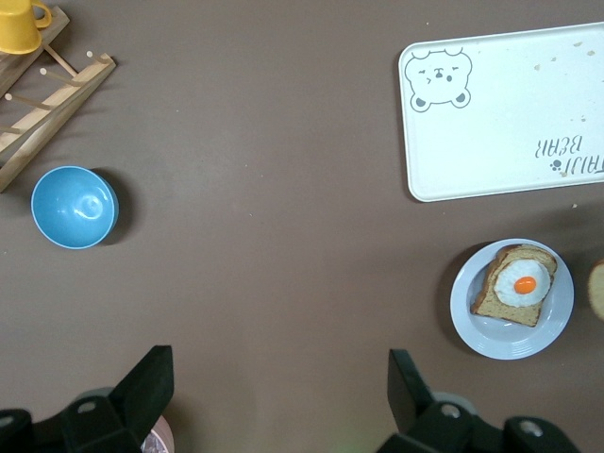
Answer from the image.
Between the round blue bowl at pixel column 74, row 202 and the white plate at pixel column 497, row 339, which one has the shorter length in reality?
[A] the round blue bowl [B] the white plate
[A]
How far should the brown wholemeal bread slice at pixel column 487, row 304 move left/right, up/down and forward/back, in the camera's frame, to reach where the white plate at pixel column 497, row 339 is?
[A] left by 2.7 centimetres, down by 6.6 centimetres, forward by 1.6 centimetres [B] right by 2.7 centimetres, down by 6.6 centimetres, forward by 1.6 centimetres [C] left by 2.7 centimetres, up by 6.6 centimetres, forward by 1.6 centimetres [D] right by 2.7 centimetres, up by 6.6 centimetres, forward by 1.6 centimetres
[B]
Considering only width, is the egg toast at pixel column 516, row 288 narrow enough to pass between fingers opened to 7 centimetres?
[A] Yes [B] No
[B]
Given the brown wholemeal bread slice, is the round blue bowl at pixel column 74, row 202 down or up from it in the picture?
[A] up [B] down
[A]
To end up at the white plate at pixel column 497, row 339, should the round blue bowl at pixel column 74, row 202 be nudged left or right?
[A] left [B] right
[B]
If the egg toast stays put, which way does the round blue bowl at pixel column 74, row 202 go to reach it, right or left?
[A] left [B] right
[B]
